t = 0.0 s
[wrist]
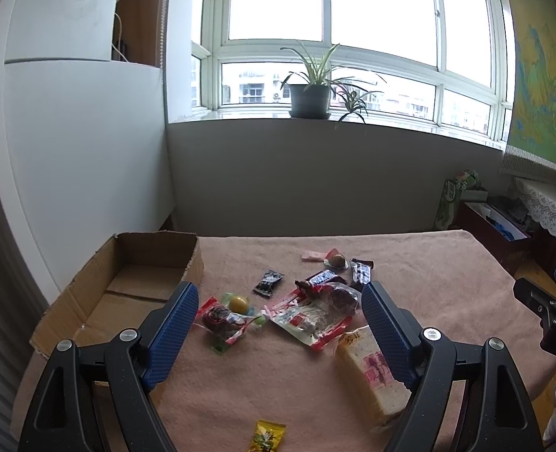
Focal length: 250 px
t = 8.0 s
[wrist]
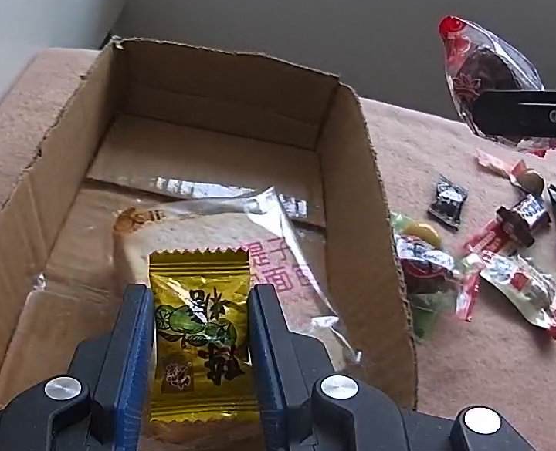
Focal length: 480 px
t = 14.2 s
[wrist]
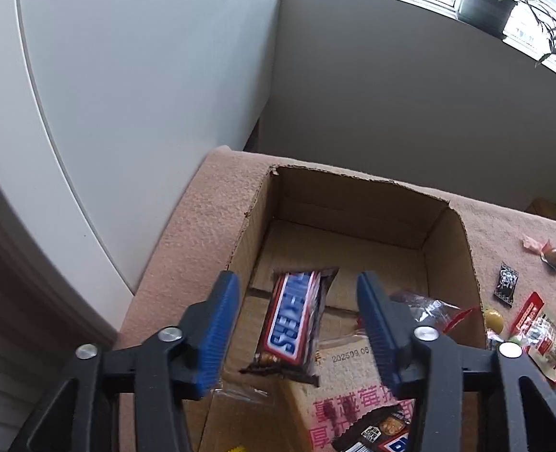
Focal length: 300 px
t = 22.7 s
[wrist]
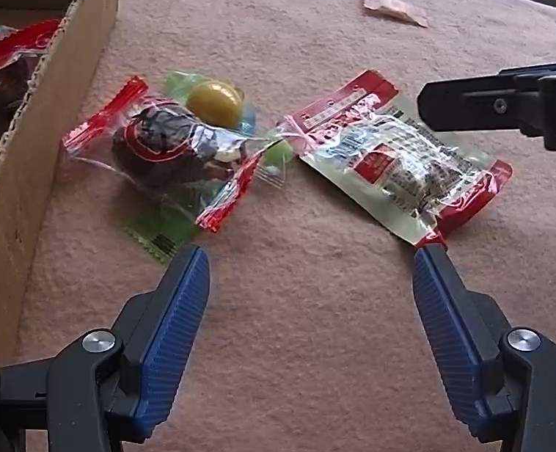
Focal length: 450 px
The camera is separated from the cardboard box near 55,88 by fifteen centimetres.
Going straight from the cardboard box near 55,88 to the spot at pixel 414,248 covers sixteen centimetres.
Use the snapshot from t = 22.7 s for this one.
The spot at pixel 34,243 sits sixteen centimetres from the camera.
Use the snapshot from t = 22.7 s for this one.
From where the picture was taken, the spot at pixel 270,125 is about twenty-one centimetres away.
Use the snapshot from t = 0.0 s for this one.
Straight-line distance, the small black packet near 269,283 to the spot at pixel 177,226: sixty-nine centimetres.
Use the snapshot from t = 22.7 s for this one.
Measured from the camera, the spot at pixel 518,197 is twenty-one centimetres away.
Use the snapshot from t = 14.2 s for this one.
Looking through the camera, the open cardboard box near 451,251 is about twenty-one centimetres away.
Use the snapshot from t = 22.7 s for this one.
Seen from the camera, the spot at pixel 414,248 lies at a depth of nineteen centimetres.
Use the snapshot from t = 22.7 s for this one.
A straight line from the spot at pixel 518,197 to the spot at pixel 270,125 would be fourteen centimetres long.
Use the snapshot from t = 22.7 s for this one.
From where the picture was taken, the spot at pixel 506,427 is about seven centimetres away.
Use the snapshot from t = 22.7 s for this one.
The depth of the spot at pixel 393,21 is twenty-seven centimetres.
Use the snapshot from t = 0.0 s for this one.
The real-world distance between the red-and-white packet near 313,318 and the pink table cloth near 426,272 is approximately twenty-three centimetres.
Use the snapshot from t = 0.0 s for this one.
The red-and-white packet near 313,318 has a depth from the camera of twenty-nine centimetres.
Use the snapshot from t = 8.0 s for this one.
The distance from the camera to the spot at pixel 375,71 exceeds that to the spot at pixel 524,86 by sixty-eight centimetres.
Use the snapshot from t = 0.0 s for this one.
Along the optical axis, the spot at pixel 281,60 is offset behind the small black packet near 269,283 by ninety-one centimetres.
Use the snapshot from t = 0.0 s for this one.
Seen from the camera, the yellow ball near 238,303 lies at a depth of thirty-one centimetres.
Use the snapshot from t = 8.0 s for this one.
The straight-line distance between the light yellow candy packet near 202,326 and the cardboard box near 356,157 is nineteen centimetres.
